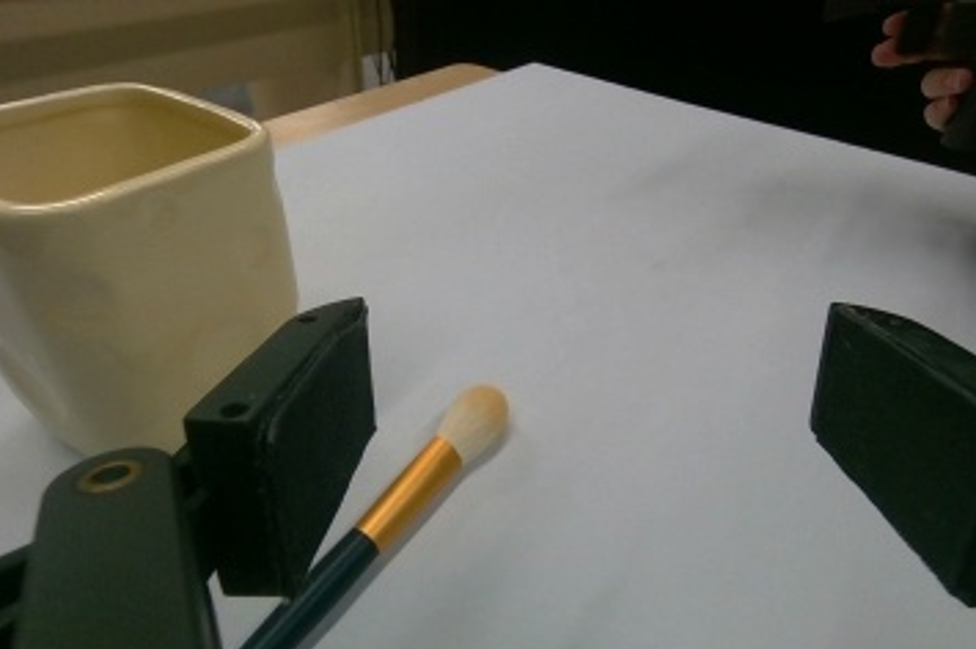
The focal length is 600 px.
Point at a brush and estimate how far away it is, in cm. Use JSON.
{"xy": [474, 419], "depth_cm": 23.2}
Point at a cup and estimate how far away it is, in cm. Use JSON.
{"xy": [122, 268], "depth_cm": 16.0}
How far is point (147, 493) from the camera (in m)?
0.062
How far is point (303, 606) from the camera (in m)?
0.178
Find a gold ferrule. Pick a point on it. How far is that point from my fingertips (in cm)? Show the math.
Where the fingertips would meet: at (587, 364), depth ≈ 11.2 cm
Gold ferrule: at (433, 466), depth ≈ 22.0 cm
Forward = object depth − fingertip depth = 22.0 − 11.2 = 10.8 cm
Right of the fingertips ≈ -4.7 cm
Down from the fingertips ≈ 4.4 cm
Total distance = √(forward² + right² + down²) = √(10.8² + (-4.7)² + 4.4²) = 12.6 cm
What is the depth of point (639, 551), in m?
0.209
